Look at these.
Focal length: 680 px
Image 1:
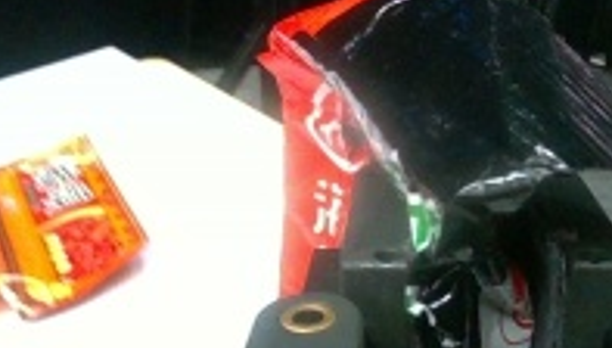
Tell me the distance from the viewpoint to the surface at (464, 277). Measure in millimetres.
About 81mm.

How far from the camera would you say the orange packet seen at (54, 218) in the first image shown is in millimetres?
About 514mm.

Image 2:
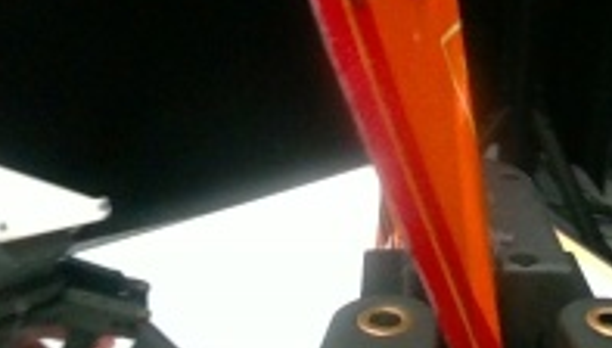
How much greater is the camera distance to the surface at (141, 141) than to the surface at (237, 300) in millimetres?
About 723mm.

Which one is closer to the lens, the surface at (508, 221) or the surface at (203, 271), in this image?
The surface at (508, 221).

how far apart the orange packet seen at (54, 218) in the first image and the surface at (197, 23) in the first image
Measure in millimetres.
About 1254mm.

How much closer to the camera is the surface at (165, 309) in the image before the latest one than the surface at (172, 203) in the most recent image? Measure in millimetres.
972mm.

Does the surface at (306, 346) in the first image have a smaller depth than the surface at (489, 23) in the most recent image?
Yes.

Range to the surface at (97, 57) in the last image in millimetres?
About 1238mm.

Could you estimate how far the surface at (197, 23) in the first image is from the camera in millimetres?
About 1700mm.

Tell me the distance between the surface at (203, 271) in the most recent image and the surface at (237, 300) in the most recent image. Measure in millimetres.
About 57mm.

